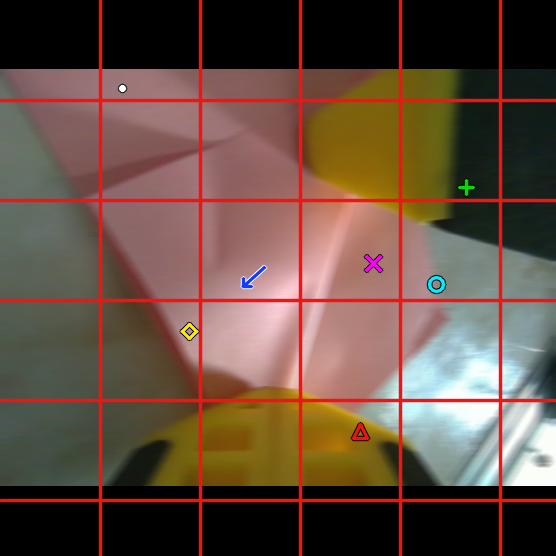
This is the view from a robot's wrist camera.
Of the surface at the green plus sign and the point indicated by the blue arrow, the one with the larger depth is the point indicated by the blue arrow.
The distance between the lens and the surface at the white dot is 6.6cm.
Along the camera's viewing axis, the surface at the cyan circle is 14.1cm out.
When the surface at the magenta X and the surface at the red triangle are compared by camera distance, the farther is the surface at the magenta X.
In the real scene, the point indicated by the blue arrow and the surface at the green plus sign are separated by 5.4cm, point to point.
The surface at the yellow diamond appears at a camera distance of 8.2cm.
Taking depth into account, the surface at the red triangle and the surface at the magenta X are 6.2cm apart.
